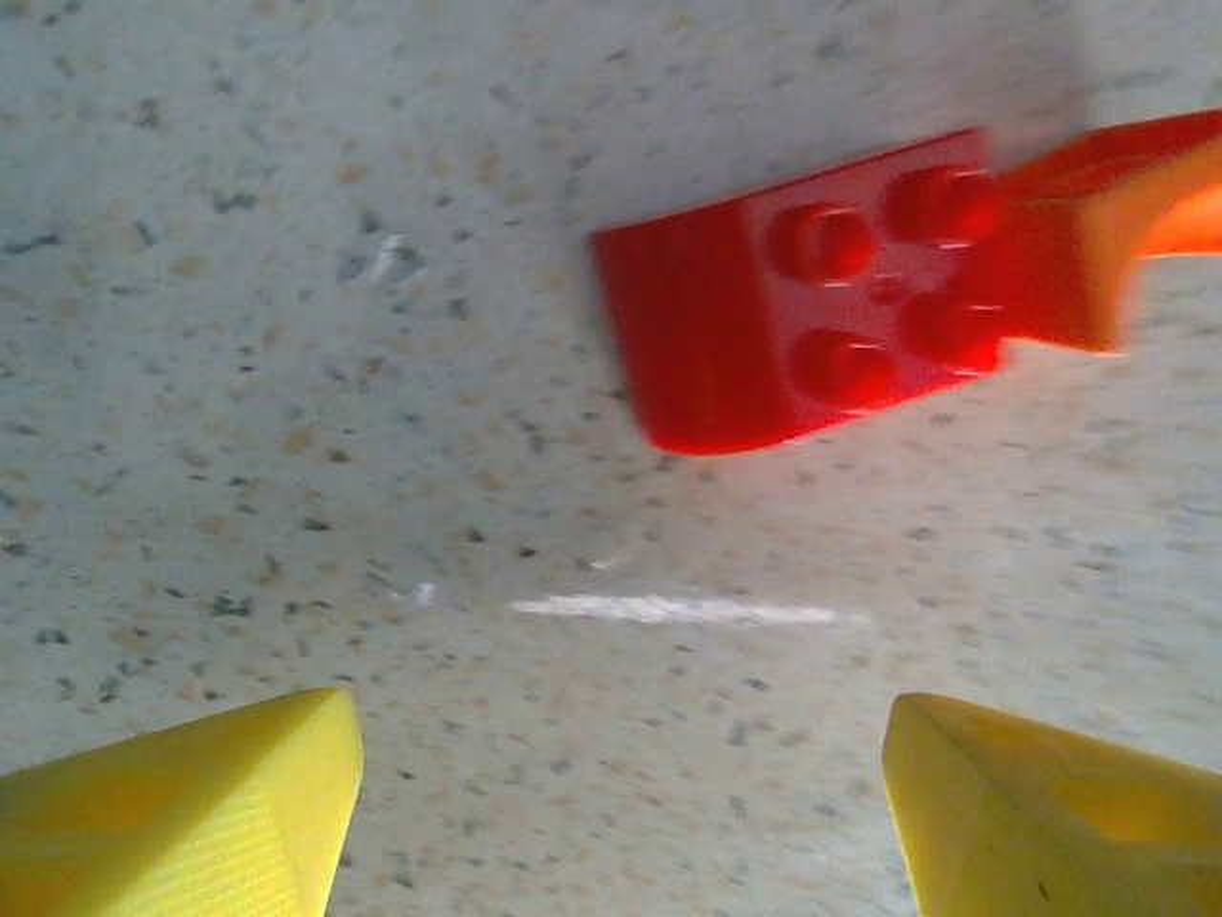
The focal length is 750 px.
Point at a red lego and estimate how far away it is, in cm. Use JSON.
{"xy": [799, 306], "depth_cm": 9.1}
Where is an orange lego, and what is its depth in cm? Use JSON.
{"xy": [1131, 191], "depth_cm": 8.1}
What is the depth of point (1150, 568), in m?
0.14
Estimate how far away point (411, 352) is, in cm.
10.2
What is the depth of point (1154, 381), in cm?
12.7
